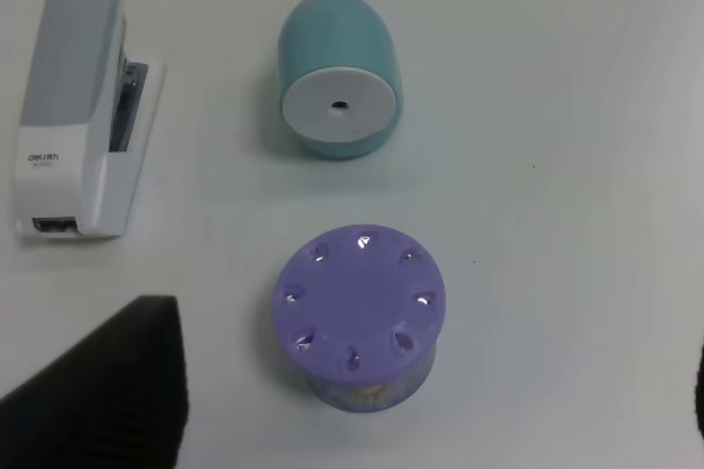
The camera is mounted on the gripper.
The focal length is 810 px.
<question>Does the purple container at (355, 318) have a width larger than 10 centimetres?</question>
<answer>nope</answer>
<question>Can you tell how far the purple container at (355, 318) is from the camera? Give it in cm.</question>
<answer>34.7 centimetres</answer>
